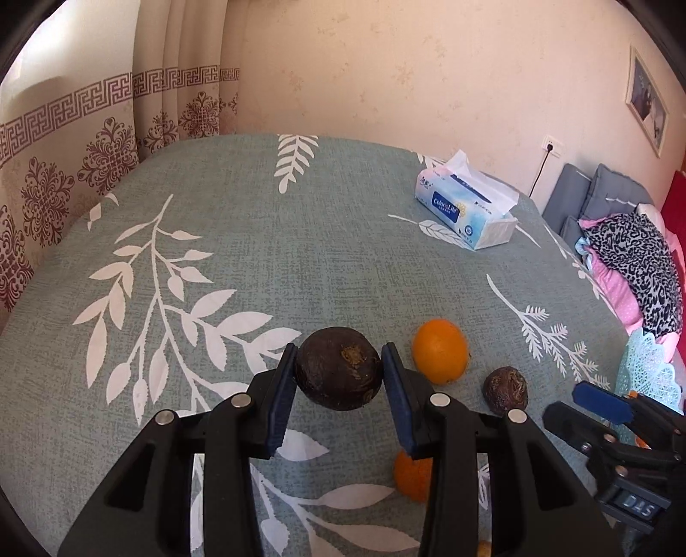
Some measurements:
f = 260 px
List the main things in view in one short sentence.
A gripper holds a dark round fruit above a leaf-patterned cloth, with orange fruits, another dark fruit, a tissue pack, a curtain, a chair with clothes on it and a picture frame also in view.
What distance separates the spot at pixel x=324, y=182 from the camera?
0.326 meters.
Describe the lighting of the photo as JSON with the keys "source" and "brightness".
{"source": "daylight", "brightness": "moderate"}
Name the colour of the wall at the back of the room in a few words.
Pale pinkish beige
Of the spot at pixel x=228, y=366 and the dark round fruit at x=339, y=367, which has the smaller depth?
The dark round fruit at x=339, y=367.
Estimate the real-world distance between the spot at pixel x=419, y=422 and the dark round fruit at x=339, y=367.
0.041 meters.
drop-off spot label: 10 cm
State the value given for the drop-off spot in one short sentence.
The drop-off spot value is 10 cm.
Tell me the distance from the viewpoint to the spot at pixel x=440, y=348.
0.153 meters.
